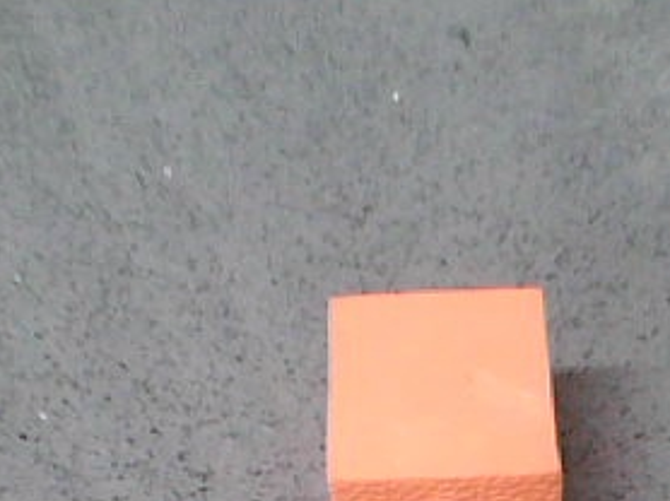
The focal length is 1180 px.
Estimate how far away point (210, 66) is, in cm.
49.0
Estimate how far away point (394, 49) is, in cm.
49.4
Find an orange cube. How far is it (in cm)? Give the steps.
Position in the image: (439, 439)
Edge pixels: (325, 442), (557, 435)
Size in pixels = √((557 - 325)² + (442 - 435)²) = 232 px
Physical size ≈ 5.8 cm
Distance = focal length × physical size / size in pixels = 1180 × 5.8 / 232 = 29.5 cm
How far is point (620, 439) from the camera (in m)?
0.369
